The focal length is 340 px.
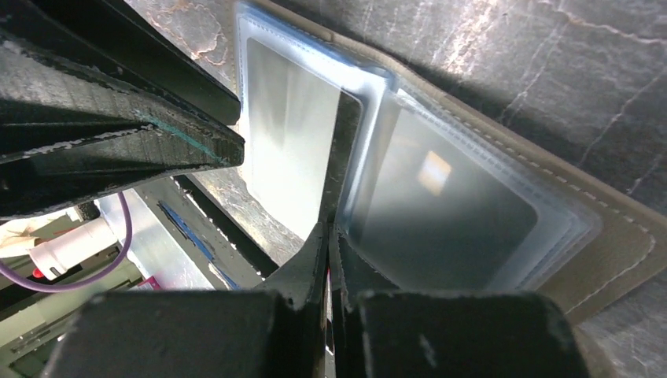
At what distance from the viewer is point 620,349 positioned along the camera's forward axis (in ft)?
0.307

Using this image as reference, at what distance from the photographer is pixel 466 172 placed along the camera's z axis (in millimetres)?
98

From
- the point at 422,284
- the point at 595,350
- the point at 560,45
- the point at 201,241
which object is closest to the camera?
the point at 560,45

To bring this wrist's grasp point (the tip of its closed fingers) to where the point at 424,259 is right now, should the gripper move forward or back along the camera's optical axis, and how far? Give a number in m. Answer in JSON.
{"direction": "back", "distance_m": 0.027}

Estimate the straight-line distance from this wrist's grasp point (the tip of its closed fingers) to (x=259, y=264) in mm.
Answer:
131

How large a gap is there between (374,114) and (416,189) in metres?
0.028

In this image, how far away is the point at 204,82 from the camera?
13.5cm

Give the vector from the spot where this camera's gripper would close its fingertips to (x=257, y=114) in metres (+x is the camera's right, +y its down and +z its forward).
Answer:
(-0.033, -0.052, 0.005)

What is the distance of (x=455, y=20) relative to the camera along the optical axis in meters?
0.086

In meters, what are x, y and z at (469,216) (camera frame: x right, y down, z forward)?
(0.042, 0.008, 0.103)

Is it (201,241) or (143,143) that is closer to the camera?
(143,143)

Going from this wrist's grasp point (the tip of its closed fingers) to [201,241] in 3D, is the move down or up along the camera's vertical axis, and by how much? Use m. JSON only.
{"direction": "down", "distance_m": 0.033}

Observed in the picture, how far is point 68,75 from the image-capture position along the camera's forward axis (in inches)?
3.50

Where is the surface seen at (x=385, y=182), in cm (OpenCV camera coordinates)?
(1.9, -0.3, 12.0)

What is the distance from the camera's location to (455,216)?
0.107 meters

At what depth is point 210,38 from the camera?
0.169 metres

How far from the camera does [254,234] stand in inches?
9.43

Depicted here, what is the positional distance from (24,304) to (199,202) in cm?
599.0

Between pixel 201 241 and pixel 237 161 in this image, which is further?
pixel 201 241

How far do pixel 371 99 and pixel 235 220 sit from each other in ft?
0.570

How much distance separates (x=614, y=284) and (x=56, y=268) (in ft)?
3.346

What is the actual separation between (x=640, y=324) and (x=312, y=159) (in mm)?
113

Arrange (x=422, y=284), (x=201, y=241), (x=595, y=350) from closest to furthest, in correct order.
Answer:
1. (x=595, y=350)
2. (x=422, y=284)
3. (x=201, y=241)

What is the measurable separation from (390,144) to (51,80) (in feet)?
0.319

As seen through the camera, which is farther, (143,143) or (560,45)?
(143,143)

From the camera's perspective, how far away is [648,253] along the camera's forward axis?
0.078 meters

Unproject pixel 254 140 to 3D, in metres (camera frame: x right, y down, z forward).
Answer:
(-0.038, -0.024, 0.165)
